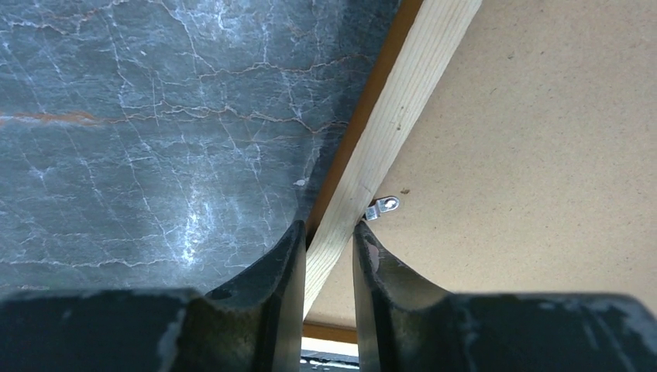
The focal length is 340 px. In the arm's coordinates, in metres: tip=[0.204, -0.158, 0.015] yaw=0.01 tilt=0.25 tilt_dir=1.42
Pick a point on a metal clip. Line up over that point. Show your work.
Metal clip: at (384, 204)
Where the gripper would land: (329, 228)
Gap right in the picture ≈ 0.024 m
Gap up in the picture ≈ 0.010 m
Picture right, in the arm's axes = (cos(yaw), sin(yaw)) = (cos(0.01), sin(0.01)) = (1.000, 0.010)
Picture up, in the arm's axes = (-sin(yaw), cos(yaw)) = (-0.010, 1.000)
Move = gap right * picture right + gap up * picture up = 0.024 * (1.000, 0.010) + 0.010 * (-0.010, 1.000) = (0.024, 0.010) m
New position = tip + move = (0.204, -0.158) + (0.024, 0.010) = (0.228, -0.148) m
Distance to move = sqrt(0.024^2 + 0.010^2) = 0.026 m
Lined up already (within 0.02 m)? 0.026 >= 0.02, so no
